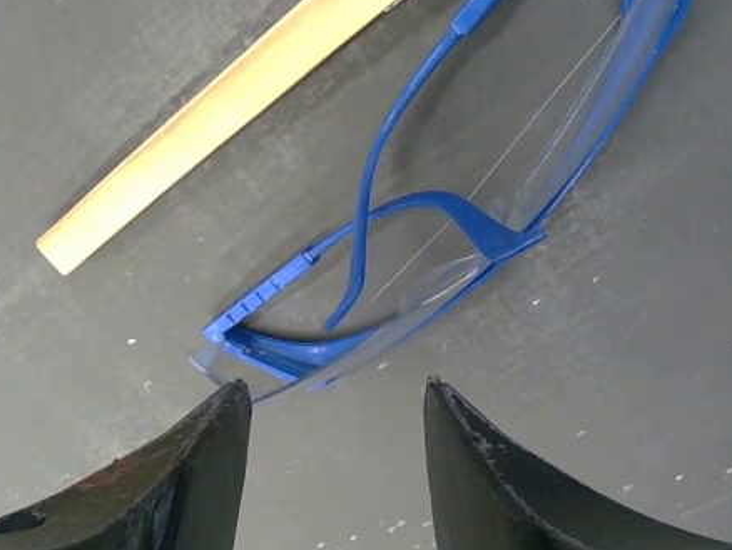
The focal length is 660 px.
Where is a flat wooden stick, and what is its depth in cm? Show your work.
Position in the image: (271, 84)
Edges: (254, 42), (292, 88)
Size in the image = √((292 − 254)² + (88 − 42)²) = 60 px
Physical size ≈ 1.3 cm
Depth = focal length × physical size / size in the image = 660 × 1.3 / 60 = 14.3 cm
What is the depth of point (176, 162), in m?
0.160
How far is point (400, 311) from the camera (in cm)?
18.7
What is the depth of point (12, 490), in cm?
24.1
